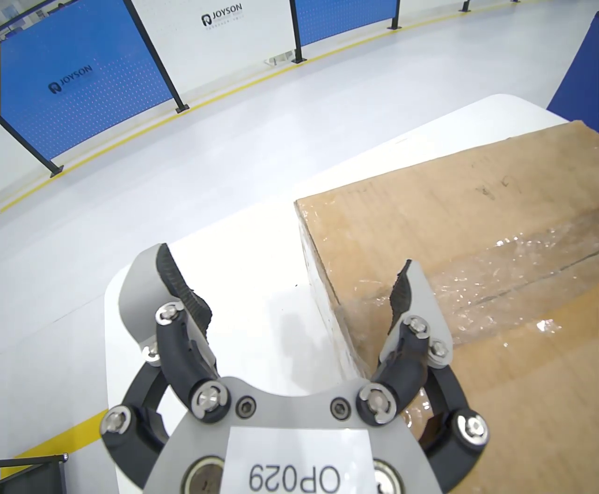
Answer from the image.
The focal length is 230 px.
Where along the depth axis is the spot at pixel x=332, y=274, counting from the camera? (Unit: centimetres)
Around 15.0 cm

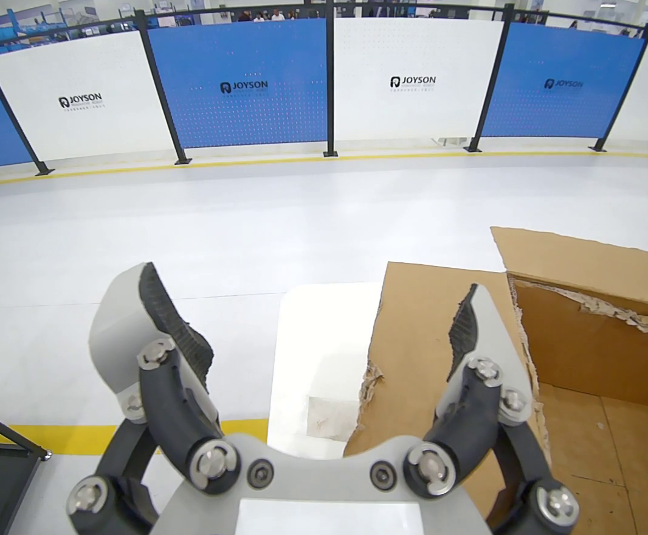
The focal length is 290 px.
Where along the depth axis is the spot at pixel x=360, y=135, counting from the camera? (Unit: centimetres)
Around 277.2 cm

